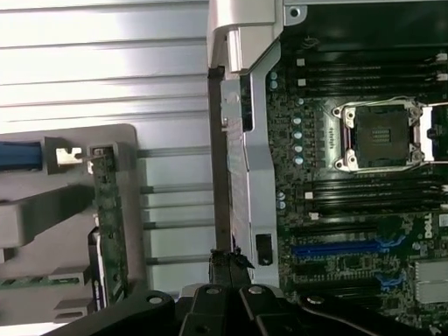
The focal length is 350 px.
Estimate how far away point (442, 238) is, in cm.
37.0
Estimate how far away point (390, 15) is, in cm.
24.3
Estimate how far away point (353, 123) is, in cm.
36.2
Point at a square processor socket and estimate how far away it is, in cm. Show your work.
Location: (379, 128)
Edges: (343, 137), (416, 134)
Size in pixels = √((416 − 343)² + (137 − 134)²) = 73 px
Actual size ≈ 7.8 cm
Depth = focal length × actual size ÷ size in pixels = 350 × 7.8 ÷ 73 = 37.4 cm
